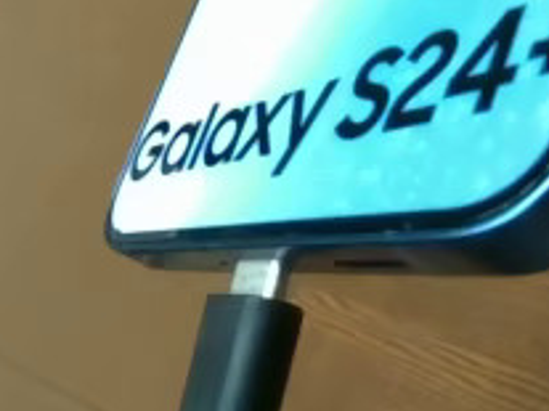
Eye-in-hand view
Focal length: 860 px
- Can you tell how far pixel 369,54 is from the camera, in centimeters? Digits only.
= 8.1
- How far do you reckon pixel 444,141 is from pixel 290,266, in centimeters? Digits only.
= 2.3
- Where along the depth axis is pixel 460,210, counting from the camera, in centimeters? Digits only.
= 6.2
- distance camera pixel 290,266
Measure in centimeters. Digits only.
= 8.4
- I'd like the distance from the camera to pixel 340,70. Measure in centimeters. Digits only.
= 8.4
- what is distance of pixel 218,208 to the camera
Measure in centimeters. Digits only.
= 9.1
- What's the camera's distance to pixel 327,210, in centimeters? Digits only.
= 7.5
